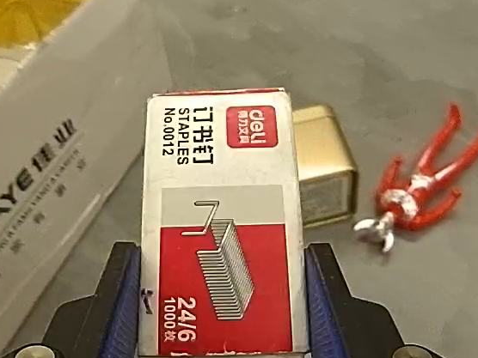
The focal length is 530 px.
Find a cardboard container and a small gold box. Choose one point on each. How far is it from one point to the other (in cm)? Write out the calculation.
Cardboard container: pixel (221, 185), depth: about 12.5 cm
Small gold box: pixel (321, 146), depth: about 28.4 cm
Gap in the image plane: about 5.6 cm
Depth gap = 28.4 - 12.5 = 15.9 cm
Straight-line distance = sqrt(gap in the image plane^2 + depth gap^2) = sqrt(5.6^2 + 15.9^2) = 16.9 cm
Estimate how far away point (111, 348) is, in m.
0.09
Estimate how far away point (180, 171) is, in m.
0.13
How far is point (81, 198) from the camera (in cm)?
31.0
